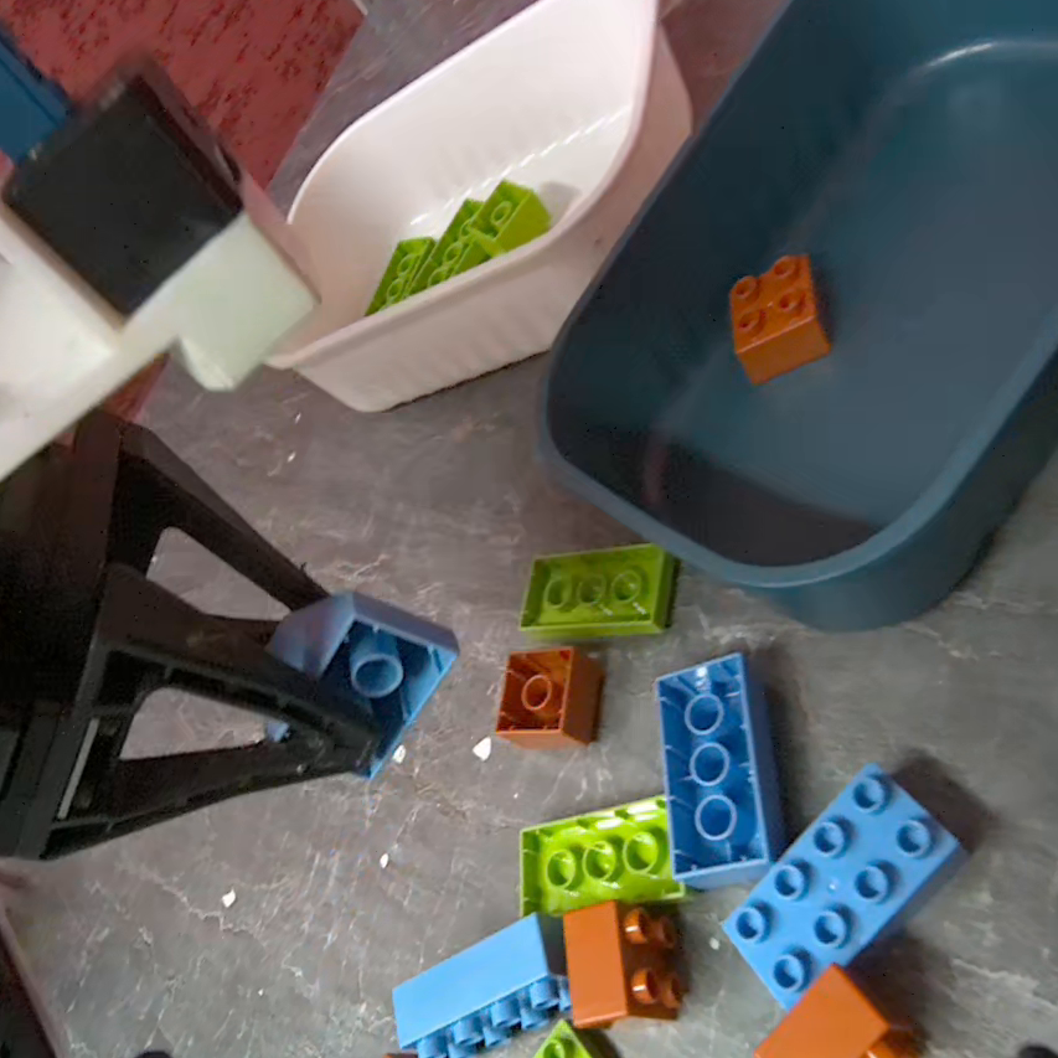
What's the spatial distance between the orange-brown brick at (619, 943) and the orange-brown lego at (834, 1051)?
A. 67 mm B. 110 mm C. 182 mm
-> A. 67 mm
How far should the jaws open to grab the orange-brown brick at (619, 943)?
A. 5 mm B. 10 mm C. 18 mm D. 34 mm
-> D. 34 mm
